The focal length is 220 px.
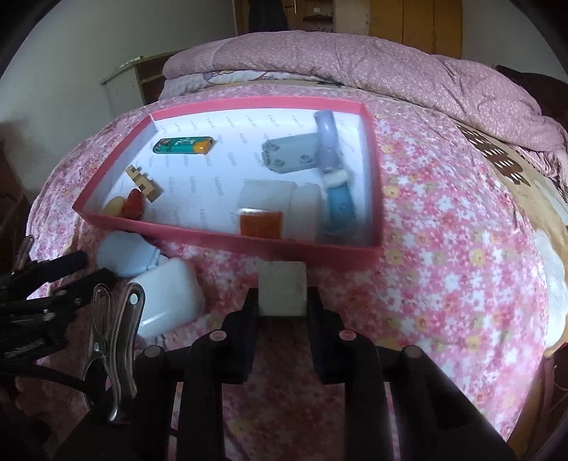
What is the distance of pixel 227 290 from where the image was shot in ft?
0.434

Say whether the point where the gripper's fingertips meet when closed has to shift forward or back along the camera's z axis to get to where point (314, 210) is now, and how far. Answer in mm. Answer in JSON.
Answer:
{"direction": "back", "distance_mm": 20}

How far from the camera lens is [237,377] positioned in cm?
6.0

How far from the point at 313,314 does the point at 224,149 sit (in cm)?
18.4

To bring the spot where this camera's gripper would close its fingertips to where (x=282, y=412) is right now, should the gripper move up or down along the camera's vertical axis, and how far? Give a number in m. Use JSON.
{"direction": "down", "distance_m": 0.060}

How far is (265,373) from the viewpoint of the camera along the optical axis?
10.5 cm

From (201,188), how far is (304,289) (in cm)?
12.9

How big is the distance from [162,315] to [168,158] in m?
0.177

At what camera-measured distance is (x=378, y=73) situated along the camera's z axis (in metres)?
0.458

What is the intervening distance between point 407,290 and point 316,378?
0.078 metres

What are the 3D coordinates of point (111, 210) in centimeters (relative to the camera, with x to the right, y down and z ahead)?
(-16.8, -2.7, 16.2)

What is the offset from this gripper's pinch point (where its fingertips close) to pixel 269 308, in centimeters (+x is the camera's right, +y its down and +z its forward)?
(-0.8, -0.2, -2.6)

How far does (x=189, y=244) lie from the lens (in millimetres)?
146

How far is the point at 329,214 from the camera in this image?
0.490ft

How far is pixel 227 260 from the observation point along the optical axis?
14.2 centimetres

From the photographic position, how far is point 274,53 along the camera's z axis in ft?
1.715

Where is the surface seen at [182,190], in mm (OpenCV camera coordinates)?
(-92, -43, 179)

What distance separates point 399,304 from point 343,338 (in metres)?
0.069

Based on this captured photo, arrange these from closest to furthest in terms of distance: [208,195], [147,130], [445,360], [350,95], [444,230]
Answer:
[445,360] < [444,230] < [208,195] < [147,130] < [350,95]

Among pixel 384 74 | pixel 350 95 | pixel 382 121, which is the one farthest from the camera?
pixel 384 74

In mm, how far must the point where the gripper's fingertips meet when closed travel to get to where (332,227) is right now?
54

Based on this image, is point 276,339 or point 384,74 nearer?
point 276,339

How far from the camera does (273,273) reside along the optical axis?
0.112 meters

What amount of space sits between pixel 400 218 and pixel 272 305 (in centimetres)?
11.5

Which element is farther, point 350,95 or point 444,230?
point 350,95

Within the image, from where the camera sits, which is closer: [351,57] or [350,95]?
[350,95]

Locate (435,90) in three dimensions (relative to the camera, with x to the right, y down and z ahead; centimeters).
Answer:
(42.4, -41.4, 39.4)
